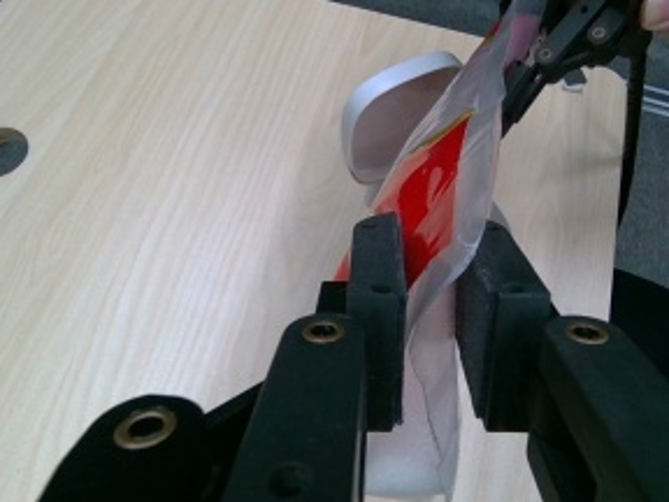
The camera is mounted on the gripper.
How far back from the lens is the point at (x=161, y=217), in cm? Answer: approximately 41.9 cm
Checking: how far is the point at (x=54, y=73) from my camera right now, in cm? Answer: approximately 48.2 cm
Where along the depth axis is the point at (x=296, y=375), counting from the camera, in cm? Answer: approximately 6.8 cm
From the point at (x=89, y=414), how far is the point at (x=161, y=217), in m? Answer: approximately 0.153 m
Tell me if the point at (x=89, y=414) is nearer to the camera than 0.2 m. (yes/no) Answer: no
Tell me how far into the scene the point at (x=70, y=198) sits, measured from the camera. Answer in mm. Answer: approximately 429 mm
